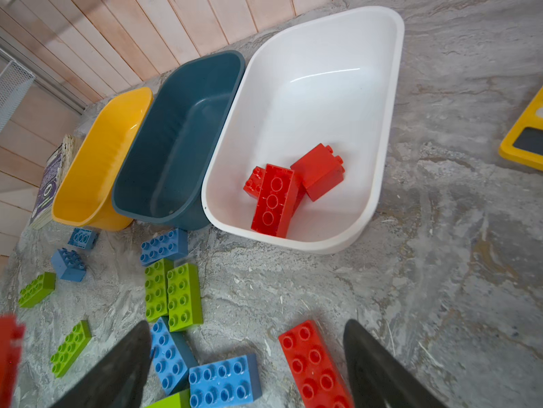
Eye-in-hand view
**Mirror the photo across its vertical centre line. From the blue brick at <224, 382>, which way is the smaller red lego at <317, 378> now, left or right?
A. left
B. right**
A

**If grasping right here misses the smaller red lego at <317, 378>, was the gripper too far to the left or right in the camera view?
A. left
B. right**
A

